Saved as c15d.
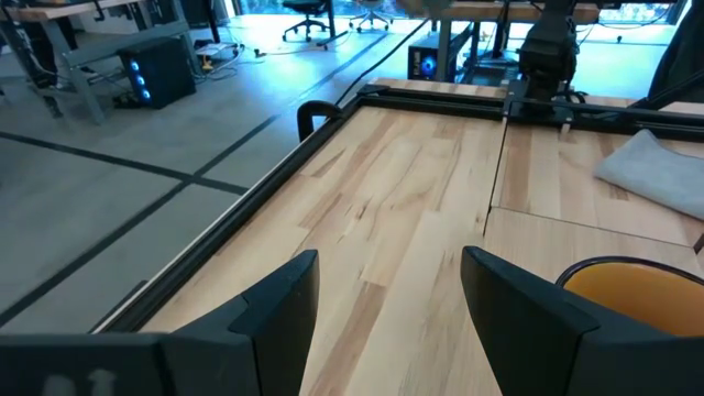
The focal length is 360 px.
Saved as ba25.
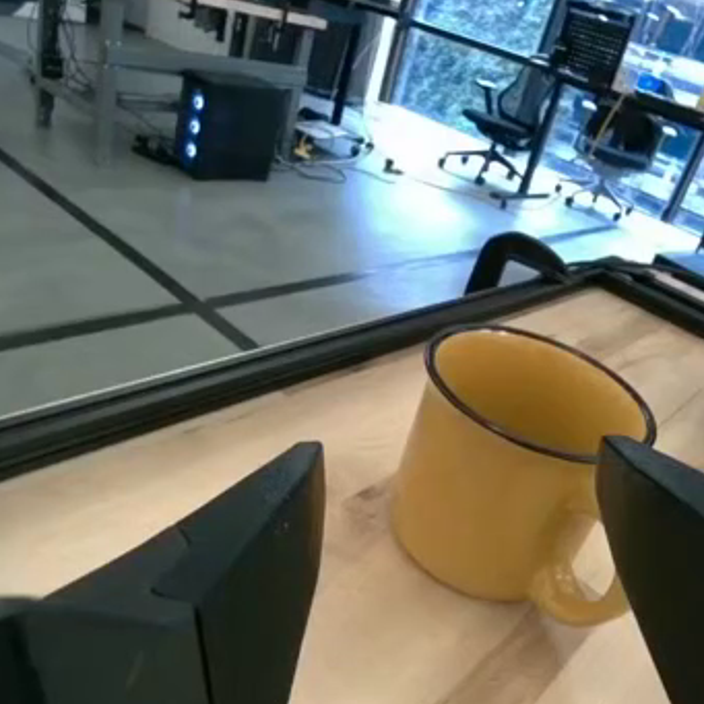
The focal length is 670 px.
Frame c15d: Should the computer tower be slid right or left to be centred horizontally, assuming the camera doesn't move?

right

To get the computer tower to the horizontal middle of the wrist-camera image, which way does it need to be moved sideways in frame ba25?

right

